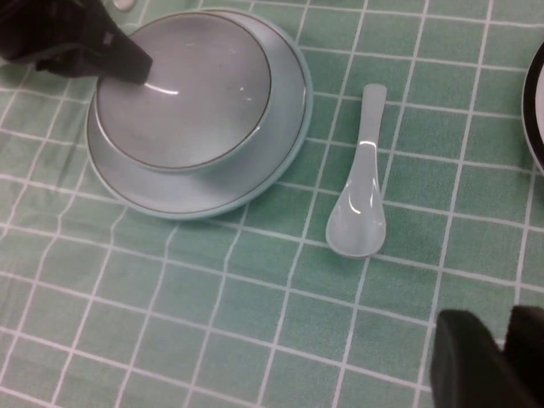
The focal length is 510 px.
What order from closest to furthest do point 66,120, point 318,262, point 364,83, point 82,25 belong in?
point 82,25
point 318,262
point 364,83
point 66,120

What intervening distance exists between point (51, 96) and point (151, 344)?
239 mm

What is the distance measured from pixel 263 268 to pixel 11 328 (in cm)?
19.4

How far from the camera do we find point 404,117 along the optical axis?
0.38m

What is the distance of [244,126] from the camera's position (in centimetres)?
34.8

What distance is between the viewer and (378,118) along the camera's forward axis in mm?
370

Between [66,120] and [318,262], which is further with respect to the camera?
[66,120]

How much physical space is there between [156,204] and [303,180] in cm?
11.0

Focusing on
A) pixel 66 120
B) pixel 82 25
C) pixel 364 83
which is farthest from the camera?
pixel 66 120

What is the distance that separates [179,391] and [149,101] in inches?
7.89

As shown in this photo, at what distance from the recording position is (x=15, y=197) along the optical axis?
432 mm

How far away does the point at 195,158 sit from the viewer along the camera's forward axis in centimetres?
34.9

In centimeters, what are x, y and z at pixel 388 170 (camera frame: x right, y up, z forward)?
(8.4, 2.4, 36.6)

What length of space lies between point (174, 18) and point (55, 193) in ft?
0.55

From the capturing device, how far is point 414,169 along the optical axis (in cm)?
36.1

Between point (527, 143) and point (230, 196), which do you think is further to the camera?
point (230, 196)

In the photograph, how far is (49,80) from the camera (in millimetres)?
466

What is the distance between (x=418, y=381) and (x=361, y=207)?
117mm

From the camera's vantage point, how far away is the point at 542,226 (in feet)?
1.07

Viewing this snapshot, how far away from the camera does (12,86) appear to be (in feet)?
1.55

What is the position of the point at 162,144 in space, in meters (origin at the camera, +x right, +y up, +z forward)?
(-0.074, 0.040, 0.357)

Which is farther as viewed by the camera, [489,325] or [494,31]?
[494,31]

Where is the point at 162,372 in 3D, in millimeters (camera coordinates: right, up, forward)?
(-75, -115, 355)
